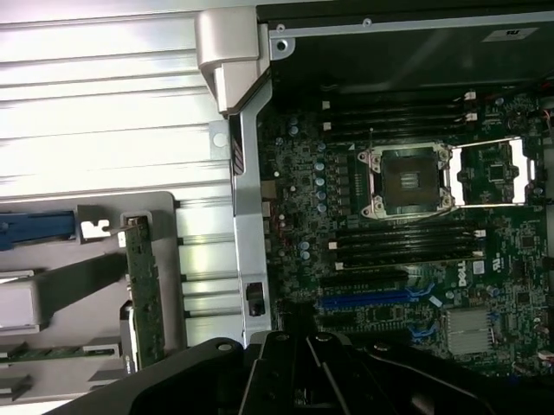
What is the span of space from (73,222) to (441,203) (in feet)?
1.181

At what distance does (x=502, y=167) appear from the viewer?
348 mm

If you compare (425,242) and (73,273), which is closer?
(73,273)

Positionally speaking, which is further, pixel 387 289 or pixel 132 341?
pixel 387 289

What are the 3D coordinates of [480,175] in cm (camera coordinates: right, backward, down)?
(21.1, -34.8, -3.8)

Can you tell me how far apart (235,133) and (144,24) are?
236 mm

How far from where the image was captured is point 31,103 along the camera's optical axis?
14.06 inches

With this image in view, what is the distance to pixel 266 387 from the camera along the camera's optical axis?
7.8 centimetres

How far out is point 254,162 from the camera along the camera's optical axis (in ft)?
0.690

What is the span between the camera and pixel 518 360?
355 mm

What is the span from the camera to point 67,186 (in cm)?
36.1

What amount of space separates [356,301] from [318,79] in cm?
21.8

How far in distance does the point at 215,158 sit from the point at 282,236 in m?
0.108

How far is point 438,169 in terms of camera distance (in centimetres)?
34.4

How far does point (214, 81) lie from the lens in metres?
0.206

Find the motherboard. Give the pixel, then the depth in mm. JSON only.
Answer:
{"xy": [389, 260], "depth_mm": 345}

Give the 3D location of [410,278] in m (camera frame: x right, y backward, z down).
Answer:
(0.138, -0.349, 0.069)
